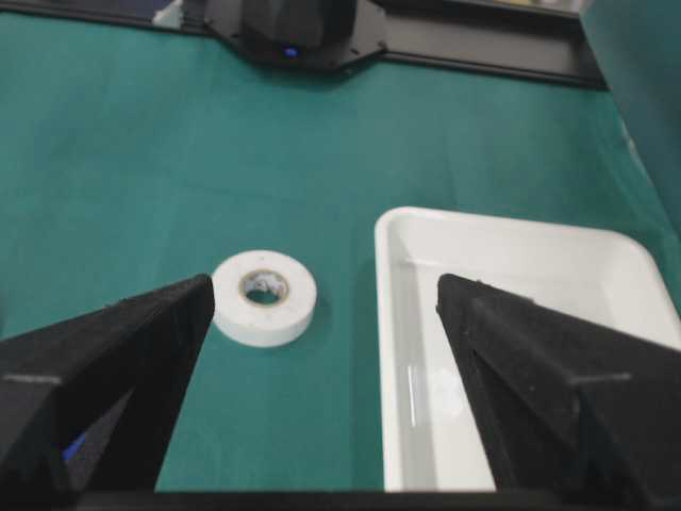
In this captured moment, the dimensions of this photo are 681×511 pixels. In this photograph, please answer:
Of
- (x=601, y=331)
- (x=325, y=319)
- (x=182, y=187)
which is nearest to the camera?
(x=601, y=331)

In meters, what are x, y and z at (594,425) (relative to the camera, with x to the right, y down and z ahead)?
(0.030, 0.019, 0.081)

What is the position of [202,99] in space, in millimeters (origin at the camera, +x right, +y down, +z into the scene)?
(-128, -157, 655)

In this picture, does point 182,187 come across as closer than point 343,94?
Yes

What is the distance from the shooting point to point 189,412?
423 mm

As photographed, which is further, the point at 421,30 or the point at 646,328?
the point at 421,30

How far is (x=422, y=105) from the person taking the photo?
0.706 metres

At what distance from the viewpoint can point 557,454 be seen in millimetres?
116

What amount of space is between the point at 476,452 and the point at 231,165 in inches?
12.43

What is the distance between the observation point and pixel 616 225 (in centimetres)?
61.9

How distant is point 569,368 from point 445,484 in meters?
0.344

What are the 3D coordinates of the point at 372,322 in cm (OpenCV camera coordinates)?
(2.5, 4.1, 49.7)

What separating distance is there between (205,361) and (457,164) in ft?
1.046

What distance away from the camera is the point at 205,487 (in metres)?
0.391

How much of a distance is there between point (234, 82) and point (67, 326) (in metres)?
0.605

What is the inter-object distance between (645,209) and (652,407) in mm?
618

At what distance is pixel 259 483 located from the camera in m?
0.398

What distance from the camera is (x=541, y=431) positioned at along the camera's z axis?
118mm

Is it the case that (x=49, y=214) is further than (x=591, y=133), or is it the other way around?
(x=591, y=133)

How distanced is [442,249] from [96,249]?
0.261 meters

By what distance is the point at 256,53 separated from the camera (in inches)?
26.81

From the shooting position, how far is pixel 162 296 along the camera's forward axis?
0.129 metres

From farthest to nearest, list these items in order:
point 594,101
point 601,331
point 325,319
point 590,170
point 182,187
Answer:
point 594,101, point 590,170, point 182,187, point 325,319, point 601,331
